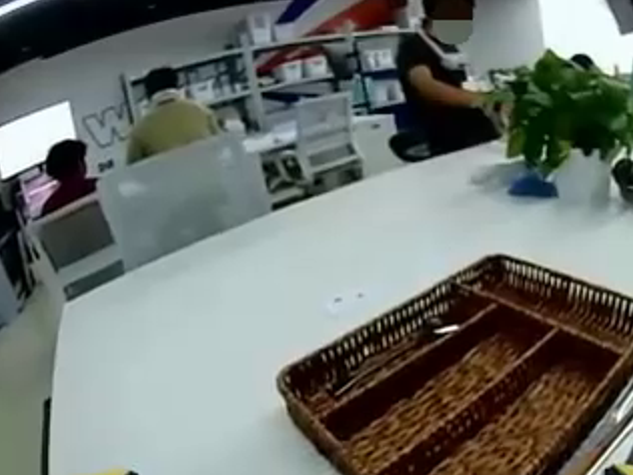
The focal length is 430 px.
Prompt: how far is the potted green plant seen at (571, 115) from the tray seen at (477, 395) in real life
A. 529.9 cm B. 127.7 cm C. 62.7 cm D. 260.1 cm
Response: C

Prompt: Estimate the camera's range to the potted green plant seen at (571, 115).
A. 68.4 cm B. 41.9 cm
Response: A

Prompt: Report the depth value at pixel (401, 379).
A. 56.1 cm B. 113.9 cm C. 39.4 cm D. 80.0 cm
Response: C

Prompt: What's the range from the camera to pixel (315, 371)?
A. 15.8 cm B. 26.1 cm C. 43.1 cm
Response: C

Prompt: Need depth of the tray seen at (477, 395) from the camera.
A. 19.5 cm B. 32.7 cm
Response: B

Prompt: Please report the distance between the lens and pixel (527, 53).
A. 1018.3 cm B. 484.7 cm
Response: B

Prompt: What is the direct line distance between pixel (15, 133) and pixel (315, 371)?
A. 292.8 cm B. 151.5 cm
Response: A

